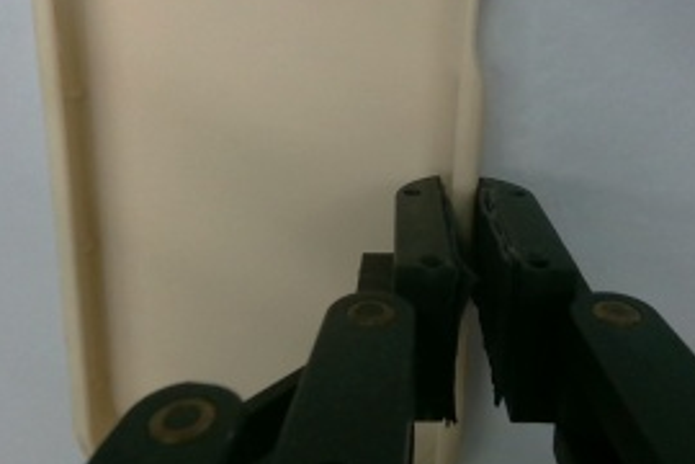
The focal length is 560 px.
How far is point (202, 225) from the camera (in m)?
0.099
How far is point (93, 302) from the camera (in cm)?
10.6
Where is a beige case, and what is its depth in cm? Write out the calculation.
Position in the image: (258, 3)
Endpoints: (55, 166), (474, 166)
Size in the image = 474 − 55 = 419 px
Physical size ≈ 8.0 cm
Depth = focal length × physical size / size in the image = 560 × 8.0 / 419 = 10.7 cm
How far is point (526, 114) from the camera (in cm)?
10.6
